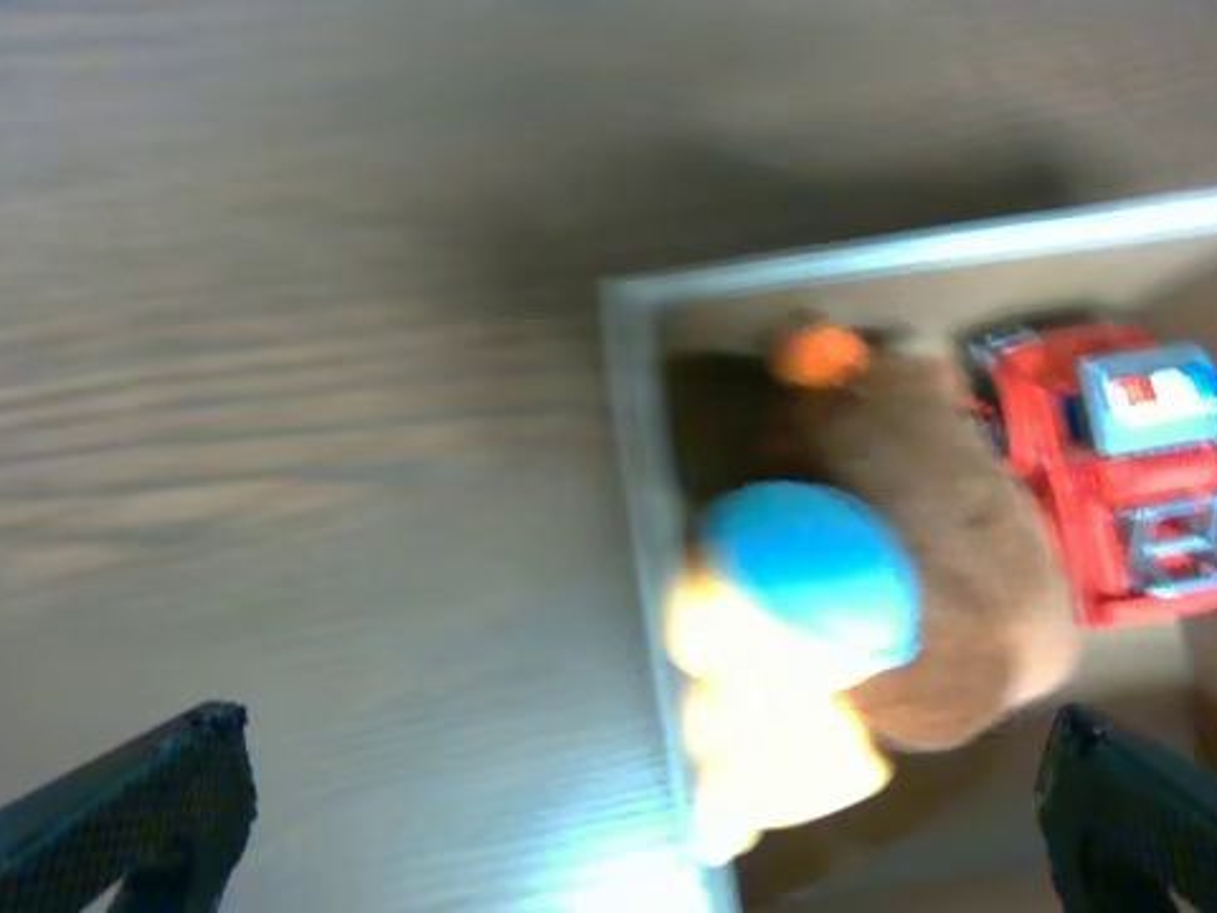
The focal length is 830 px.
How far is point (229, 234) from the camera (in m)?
0.29
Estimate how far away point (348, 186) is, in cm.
29.8
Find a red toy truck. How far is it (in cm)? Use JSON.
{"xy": [1101, 404], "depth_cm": 21.7}
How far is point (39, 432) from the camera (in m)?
0.28
